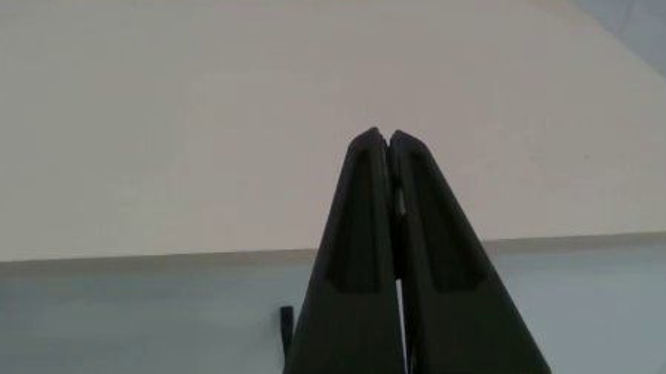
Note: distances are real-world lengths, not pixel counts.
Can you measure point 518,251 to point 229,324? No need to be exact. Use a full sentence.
Between point 518,251 and point 229,324, the distance is 25 centimetres.
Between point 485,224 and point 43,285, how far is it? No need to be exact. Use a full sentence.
As the crow flies, point 43,285 to point 485,224 is 34 centimetres.
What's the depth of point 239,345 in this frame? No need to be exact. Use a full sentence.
Point 239,345 lies at roughly 46 centimetres from the camera.
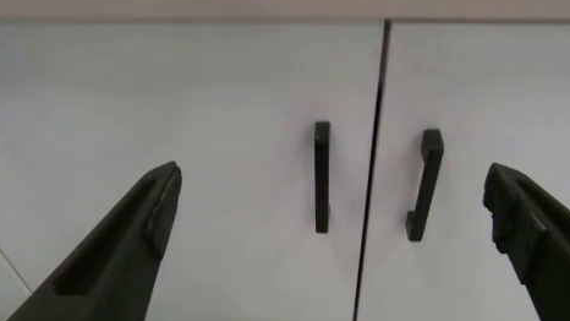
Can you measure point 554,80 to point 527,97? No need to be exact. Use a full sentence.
Between point 554,80 and point 527,97, the distance is 2 centimetres.
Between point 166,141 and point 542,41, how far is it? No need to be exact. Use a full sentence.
As the crow flies, point 542,41 to point 166,141 is 26 centimetres.
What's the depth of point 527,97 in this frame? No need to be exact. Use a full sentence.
Point 527,97 lies at roughly 25 centimetres from the camera.
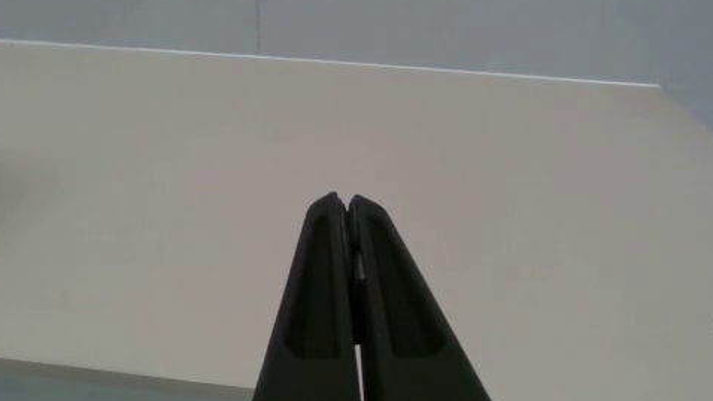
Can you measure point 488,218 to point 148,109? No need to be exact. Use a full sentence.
Between point 488,218 and point 148,109, the distance is 41 centimetres.
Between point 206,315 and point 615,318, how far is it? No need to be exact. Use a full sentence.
As the crow flies, point 615,318 to point 206,315 is 31 centimetres.
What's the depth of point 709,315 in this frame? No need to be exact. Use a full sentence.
Point 709,315 lies at roughly 39 centimetres from the camera.
